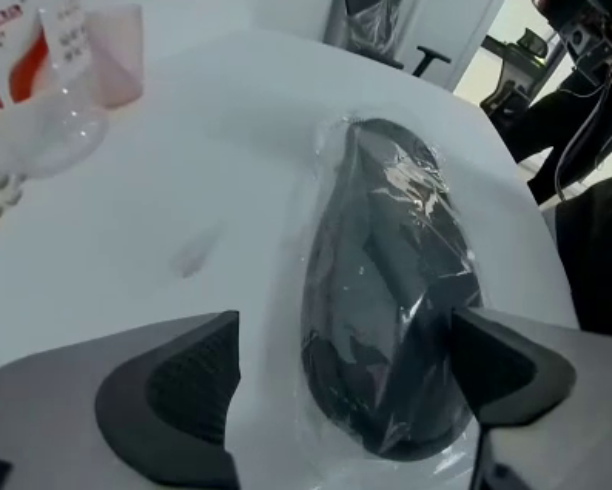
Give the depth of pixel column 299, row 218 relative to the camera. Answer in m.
Around 0.161m.
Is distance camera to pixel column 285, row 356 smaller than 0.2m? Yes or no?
yes
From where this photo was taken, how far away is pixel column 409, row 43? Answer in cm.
Looks like 120.6cm.
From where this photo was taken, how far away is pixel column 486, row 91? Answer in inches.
Pixel column 486, row 91 sits about 60.3in away.
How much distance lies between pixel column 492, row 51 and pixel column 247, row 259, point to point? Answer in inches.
It comes to 106.2in.
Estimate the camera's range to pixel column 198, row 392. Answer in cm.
It's 8.3cm away.
